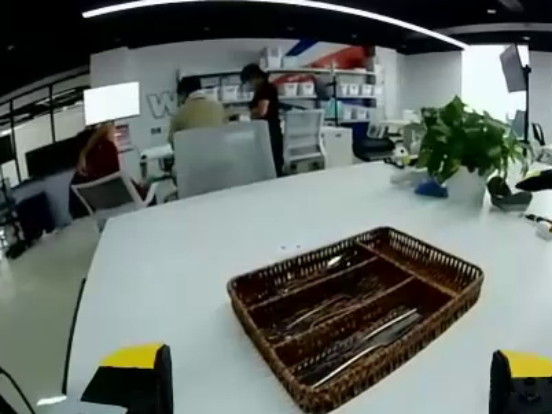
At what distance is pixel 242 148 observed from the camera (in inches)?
51.07

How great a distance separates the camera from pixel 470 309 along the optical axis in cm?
36.4

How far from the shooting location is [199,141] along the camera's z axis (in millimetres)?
1255

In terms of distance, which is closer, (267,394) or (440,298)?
(267,394)

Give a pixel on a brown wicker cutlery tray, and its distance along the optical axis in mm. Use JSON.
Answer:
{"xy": [273, 348], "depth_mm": 317}

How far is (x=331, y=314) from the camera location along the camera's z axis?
41.7 cm

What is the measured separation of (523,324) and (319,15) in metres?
5.57

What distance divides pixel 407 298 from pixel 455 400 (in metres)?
0.20

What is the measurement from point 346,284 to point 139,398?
0.43m

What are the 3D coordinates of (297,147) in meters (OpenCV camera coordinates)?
(0.209, -0.612, 2.946)

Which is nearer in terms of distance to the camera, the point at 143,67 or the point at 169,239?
the point at 169,239

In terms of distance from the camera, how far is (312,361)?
0.34 metres

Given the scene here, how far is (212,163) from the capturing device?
4.146ft

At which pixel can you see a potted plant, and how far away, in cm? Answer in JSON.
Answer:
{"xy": [470, 144], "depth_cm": 65.3}

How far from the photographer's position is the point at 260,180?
4.297ft

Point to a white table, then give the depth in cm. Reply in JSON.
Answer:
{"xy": [195, 269], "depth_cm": 60.4}

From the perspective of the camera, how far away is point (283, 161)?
2962 mm

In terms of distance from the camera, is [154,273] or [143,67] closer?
[154,273]

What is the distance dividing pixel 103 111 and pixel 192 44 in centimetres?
299.3

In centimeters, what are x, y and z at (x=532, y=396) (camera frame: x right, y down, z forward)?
(7.5, 6.1, 4.8)
